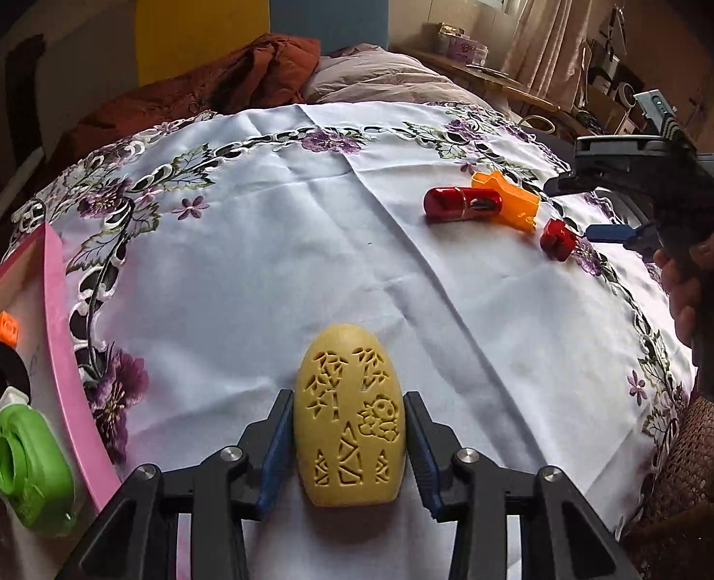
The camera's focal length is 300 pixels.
Q: What's the additional depth of the white embroidered tablecloth at 306,252 compared with the yellow carved oval block at 348,419?
A. 149 mm
B. 82 mm
C. 45 mm
A: B.
Q: How far away does the point at 393,203 sit from the point where this was shot?
A. 708 mm
B. 217 mm
C. 392 mm
A: B.
Q: How far does the red cylinder at 461,203 lie from the point of view of this shot?
A. 764 mm
B. 203 mm
C. 394 mm
A: B.
